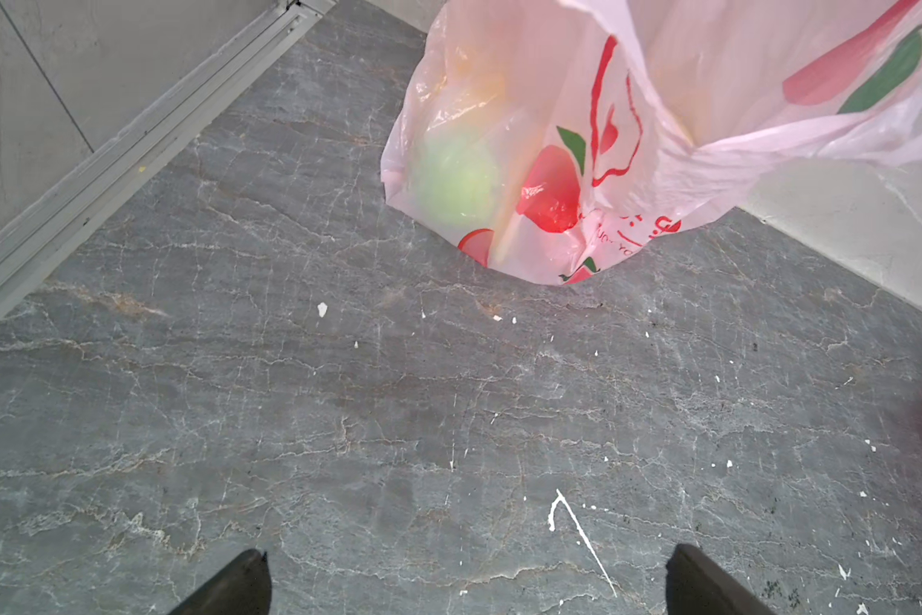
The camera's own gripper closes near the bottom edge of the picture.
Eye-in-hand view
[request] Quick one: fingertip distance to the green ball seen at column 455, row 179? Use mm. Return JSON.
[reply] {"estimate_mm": 250}
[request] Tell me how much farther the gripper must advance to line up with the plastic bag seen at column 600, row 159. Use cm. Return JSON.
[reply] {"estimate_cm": 13.9}
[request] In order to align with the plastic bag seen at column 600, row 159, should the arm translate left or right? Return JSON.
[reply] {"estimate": "right"}
